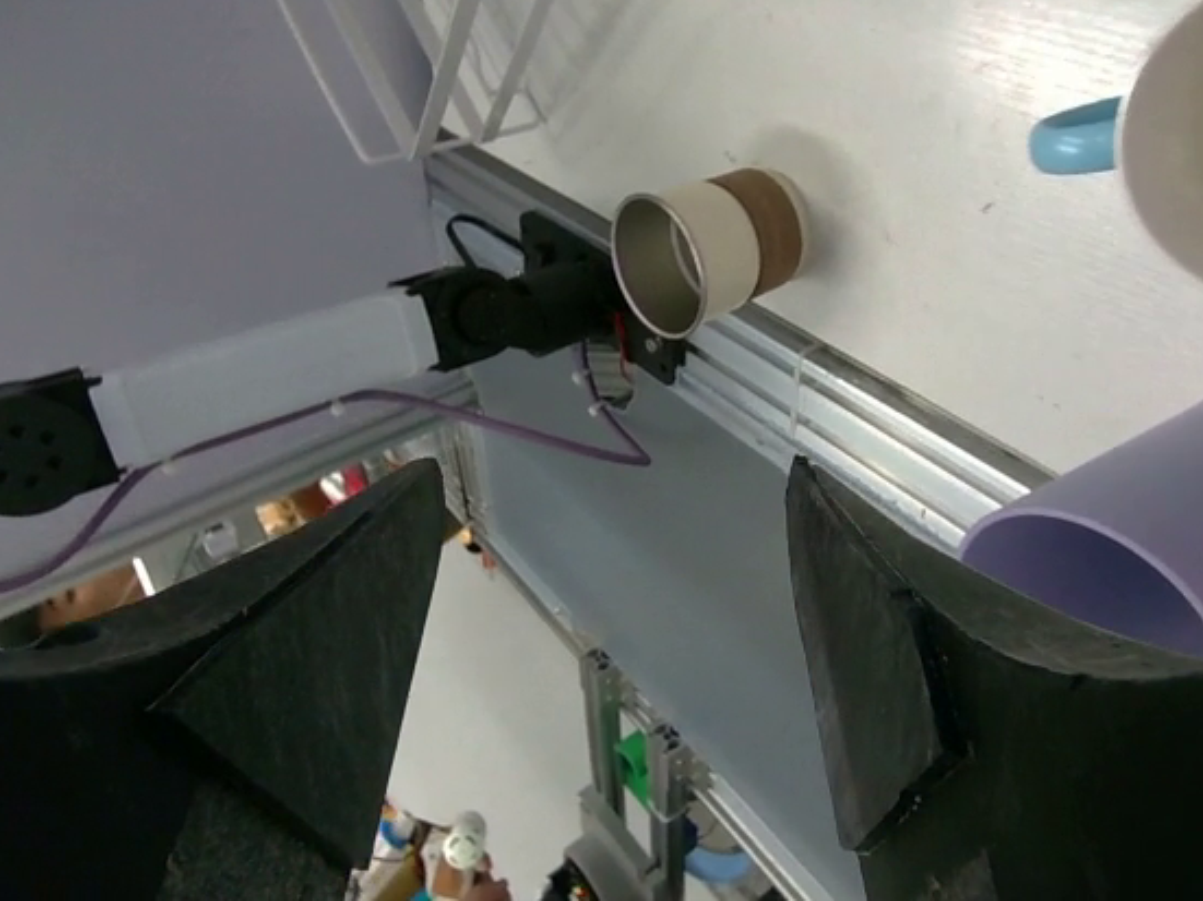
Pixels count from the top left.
Operator: Once the picture is given a quarter turn to the left, is the light blue mug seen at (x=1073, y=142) positioned lower or higher than the cup?
Robot: higher
Operator: If the frame were rotated by two half-turns, where would the light blue mug sit relative to the cup, right or left?
Robot: right
Operator: Does the light blue mug fail to be nearer the lens than the cup?
Robot: no
Operator: To get the cup sharp after focusing on the light blue mug, would the focus have to move closer in?
Robot: no
